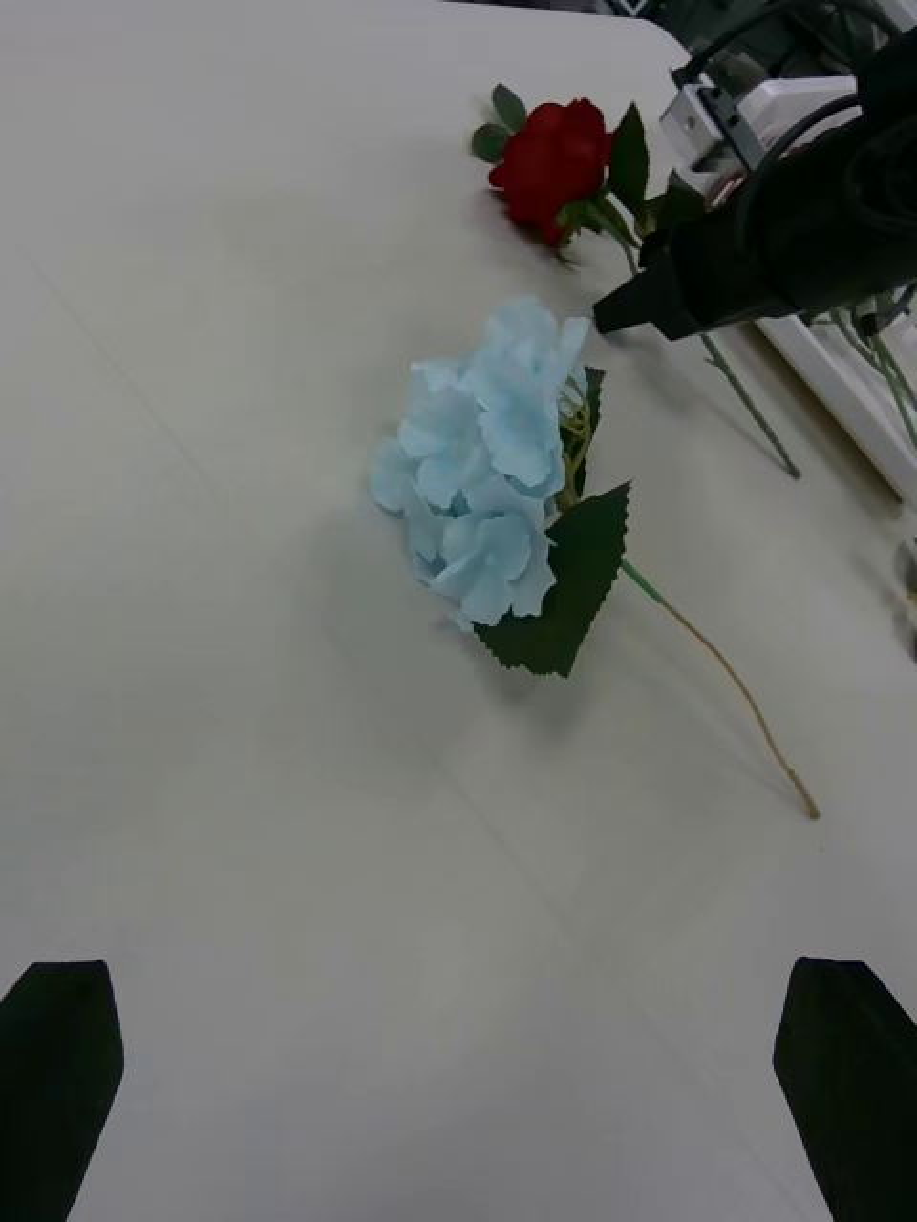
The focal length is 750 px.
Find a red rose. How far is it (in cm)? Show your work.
Location: (553, 159)
Endpoints: (518, 134), (593, 193)
Apparent size = √((593 − 518)² + (193 − 134)²) = 95 px
Real size ≈ 6.2 cm
Distance = focal length × real size ÷ apparent size = 750 × 6.2 ÷ 95 = 48.9 cm
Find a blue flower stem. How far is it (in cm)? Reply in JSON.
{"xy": [772, 745], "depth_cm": 41.6}
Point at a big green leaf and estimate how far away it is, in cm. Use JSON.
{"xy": [629, 176], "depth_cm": 51.3}
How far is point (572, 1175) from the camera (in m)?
0.262
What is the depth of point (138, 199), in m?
0.355
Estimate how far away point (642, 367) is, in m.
0.519
